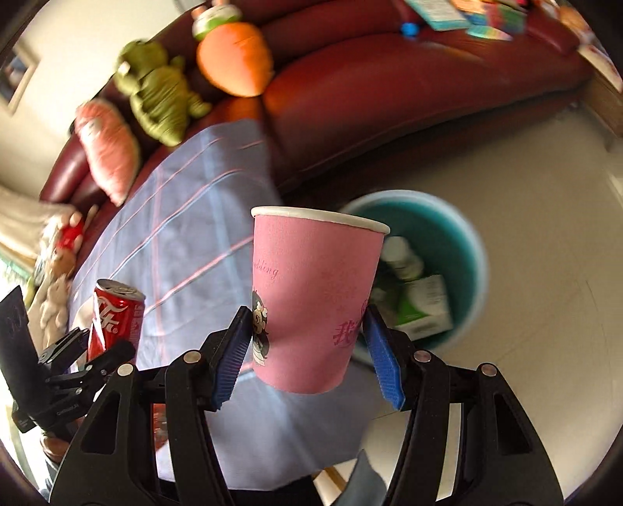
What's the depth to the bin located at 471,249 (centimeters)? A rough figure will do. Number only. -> 26
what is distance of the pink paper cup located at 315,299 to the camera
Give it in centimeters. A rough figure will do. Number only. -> 9
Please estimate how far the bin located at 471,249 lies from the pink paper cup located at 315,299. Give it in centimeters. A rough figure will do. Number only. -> 26
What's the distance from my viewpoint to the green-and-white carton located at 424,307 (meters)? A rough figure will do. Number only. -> 0.31
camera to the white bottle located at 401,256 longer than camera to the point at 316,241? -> yes
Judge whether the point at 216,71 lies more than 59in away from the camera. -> no
